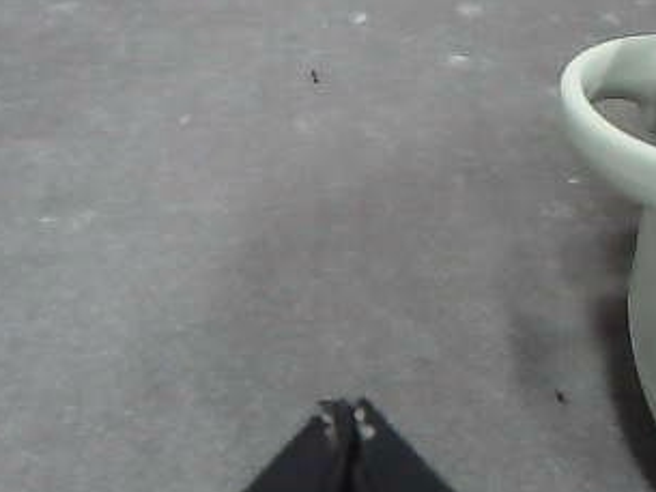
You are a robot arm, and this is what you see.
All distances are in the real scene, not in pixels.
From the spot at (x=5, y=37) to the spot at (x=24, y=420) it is 34.1 cm.
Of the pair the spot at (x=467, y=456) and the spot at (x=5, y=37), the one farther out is the spot at (x=5, y=37).
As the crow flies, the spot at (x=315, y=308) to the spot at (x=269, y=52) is 23.5 cm.
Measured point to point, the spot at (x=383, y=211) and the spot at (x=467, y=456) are 13.5 cm apart.
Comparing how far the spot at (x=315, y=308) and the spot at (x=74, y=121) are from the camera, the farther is the spot at (x=74, y=121).
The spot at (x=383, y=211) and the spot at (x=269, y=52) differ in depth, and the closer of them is the spot at (x=383, y=211).
